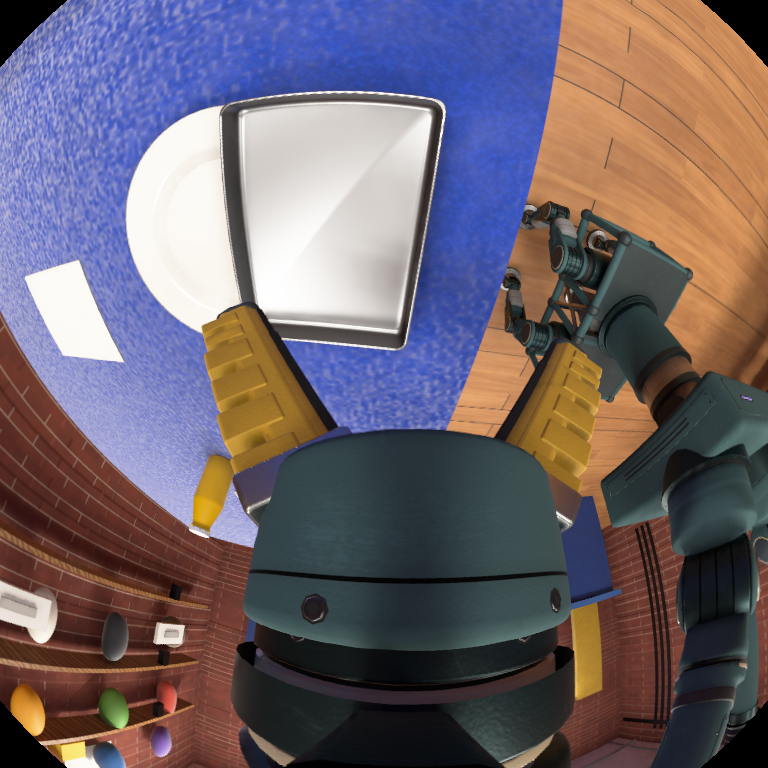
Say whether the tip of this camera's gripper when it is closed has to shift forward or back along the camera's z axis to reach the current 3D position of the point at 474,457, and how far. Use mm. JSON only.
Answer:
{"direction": "back", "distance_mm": 73}

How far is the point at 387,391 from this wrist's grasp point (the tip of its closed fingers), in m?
0.287

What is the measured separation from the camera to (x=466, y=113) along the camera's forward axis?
16.4cm

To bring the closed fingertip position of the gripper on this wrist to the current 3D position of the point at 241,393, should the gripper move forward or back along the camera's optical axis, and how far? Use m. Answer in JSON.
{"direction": "back", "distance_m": 0.046}

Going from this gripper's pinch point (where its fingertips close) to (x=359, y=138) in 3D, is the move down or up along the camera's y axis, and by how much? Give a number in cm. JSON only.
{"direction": "up", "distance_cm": 16.6}

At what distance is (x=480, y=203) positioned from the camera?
22.2cm

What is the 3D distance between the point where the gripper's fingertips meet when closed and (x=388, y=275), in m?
0.160

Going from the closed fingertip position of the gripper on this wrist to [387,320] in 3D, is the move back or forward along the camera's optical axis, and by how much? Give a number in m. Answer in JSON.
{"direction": "forward", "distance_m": 0.173}

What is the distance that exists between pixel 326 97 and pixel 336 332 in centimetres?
21.4

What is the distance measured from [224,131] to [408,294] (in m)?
0.212

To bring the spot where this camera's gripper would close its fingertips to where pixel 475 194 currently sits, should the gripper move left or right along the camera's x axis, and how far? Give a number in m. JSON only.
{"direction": "right", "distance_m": 0.070}

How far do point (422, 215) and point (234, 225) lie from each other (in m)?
0.154

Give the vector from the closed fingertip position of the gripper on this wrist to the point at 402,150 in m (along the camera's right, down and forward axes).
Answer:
(0.004, -0.158, 0.058)

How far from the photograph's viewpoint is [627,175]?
63.8 centimetres

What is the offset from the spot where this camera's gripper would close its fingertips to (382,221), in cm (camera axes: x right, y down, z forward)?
(-1.1, -11.7, 10.2)

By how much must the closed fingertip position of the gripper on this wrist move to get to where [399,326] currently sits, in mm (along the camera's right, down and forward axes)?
(6, -42, 177)

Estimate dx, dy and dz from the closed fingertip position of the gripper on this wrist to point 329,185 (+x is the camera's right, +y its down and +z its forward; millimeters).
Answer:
(-52, -141, 80)

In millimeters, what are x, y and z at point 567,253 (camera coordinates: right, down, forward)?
(411, -292, 540)

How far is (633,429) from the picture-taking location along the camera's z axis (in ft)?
5.569

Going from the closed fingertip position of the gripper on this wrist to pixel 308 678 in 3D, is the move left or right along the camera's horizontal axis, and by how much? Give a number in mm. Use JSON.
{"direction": "left", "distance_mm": 20}
